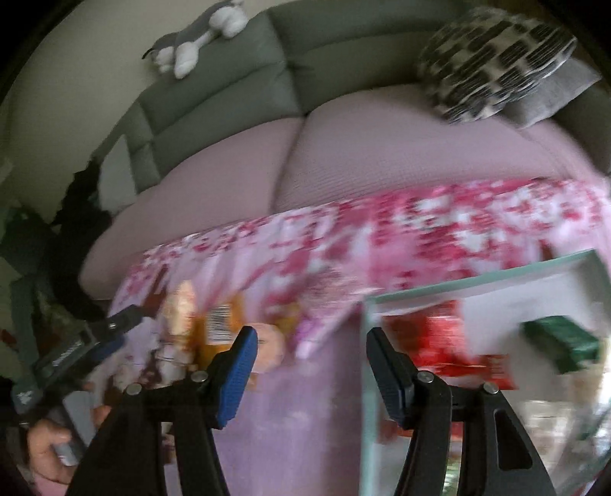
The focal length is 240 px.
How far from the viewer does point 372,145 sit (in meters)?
0.364

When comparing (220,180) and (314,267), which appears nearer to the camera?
(314,267)

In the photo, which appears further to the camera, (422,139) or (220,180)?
(220,180)

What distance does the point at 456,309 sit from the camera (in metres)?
0.155

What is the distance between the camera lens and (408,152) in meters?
0.322

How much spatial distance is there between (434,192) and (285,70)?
774 mm

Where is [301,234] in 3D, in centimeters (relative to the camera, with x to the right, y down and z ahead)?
(-1.1, -4.6, 30.9)

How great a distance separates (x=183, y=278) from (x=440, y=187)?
1.348 ft

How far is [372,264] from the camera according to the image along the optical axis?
239 millimetres

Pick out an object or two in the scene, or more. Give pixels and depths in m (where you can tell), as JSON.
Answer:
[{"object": "grey-and-white plush toy", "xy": [199, 41]}, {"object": "pale round pink snack", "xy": [269, 345], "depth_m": 0.201}, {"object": "mauve-covered sofa seat", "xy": [343, 152], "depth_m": 0.388}, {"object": "dark green snack packet", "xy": [561, 339]}, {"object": "plain grey pillow", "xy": [550, 95]}, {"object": "black-and-cream patterned pillow", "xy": [492, 57]}]

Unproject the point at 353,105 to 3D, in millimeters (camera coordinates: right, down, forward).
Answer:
(119, -446, 518)

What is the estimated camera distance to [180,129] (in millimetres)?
801

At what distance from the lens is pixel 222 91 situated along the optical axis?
0.691m

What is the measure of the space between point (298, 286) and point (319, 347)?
2.94 inches

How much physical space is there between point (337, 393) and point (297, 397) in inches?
1.49

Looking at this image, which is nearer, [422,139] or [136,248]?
[422,139]

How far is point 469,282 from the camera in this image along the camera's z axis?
0.168m

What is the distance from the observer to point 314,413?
17.9cm
